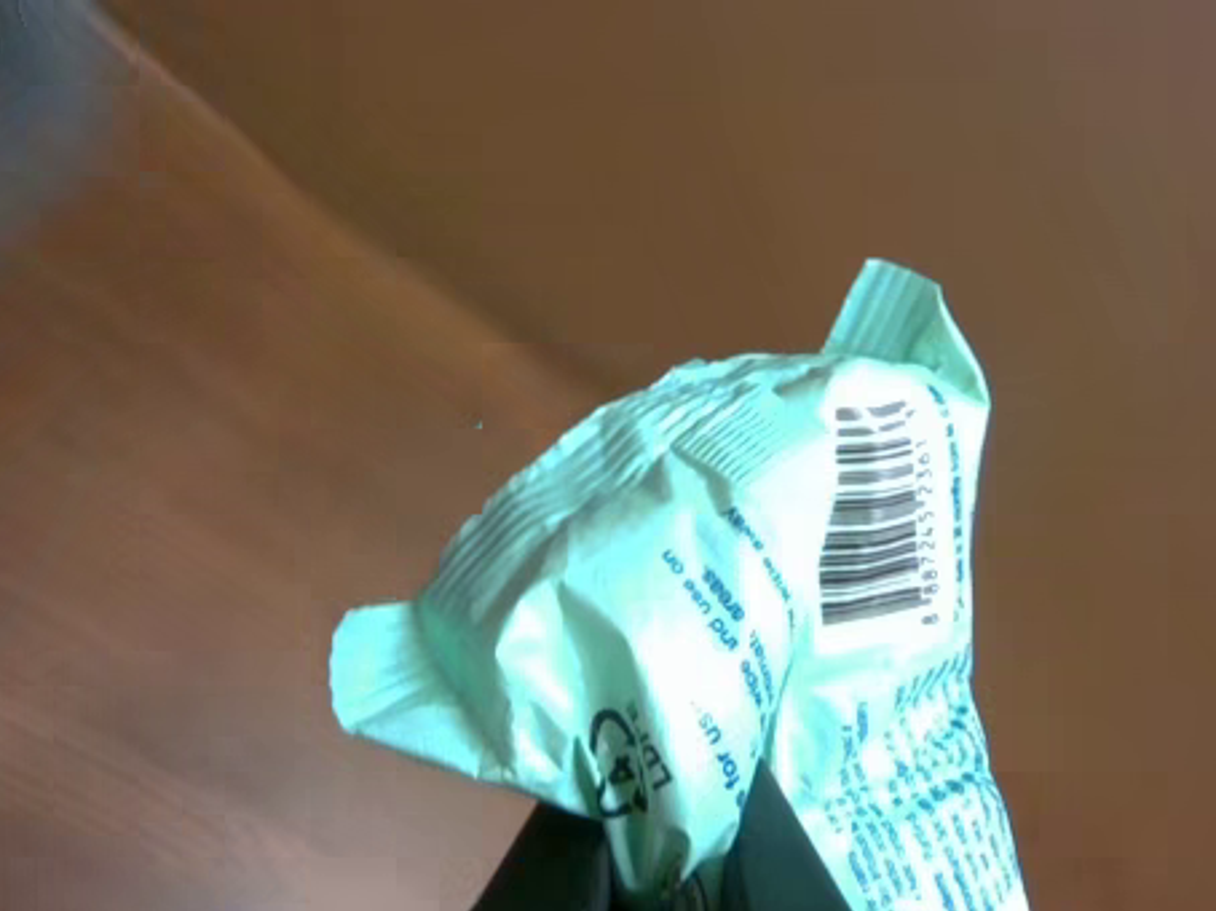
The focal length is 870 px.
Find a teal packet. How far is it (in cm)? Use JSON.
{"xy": [692, 612], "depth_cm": 8.2}
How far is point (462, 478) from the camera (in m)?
0.575
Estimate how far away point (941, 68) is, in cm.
46.7
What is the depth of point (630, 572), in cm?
8.3
